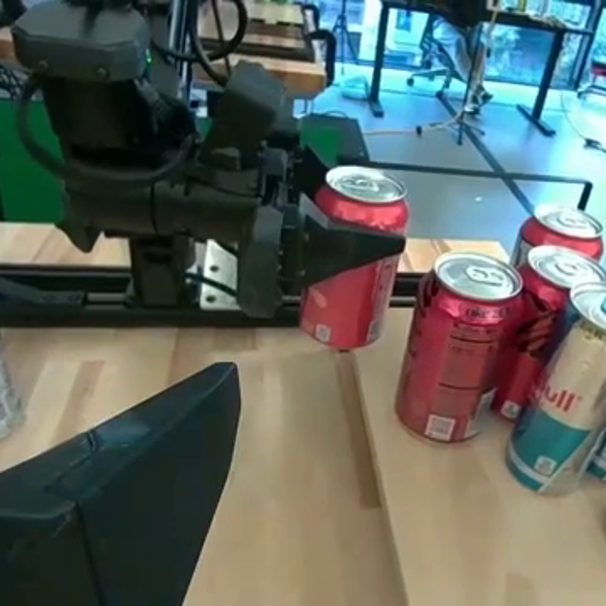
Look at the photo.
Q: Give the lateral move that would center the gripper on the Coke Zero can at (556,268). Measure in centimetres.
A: Right 9.8 centimetres.
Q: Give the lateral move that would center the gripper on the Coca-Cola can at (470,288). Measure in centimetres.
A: Right 3.7 centimetres.
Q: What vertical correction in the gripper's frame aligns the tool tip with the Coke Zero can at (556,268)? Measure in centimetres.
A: Down 5.0 centimetres.
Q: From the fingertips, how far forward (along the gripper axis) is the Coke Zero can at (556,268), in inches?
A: Around 9.4 inches.
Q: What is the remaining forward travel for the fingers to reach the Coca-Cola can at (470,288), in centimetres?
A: Around 20.1 centimetres.
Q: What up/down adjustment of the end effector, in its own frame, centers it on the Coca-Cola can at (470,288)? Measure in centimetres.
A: Down 5.0 centimetres.
